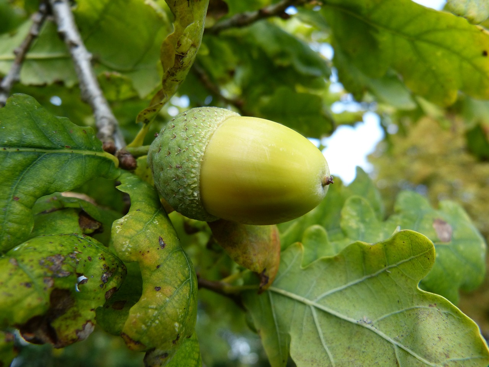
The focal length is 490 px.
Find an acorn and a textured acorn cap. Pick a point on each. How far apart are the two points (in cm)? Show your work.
Acorn: pixel (237, 169), depth ≈ 7.4 cm
Textured acorn cap: pixel (185, 158), depth ≈ 7.5 cm
Offset in the image plane ≈ 0.8 cm
Depth offset = 7.5 - 7.4 = 0.1 cm
Total distance = sqrt(offset in the image plane^2 + depth offset^2) = sqrt(0.8^2 + 0.1^2) = 0.8 cm
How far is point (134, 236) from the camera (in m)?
0.073
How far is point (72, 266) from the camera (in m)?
0.069
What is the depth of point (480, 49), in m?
0.102
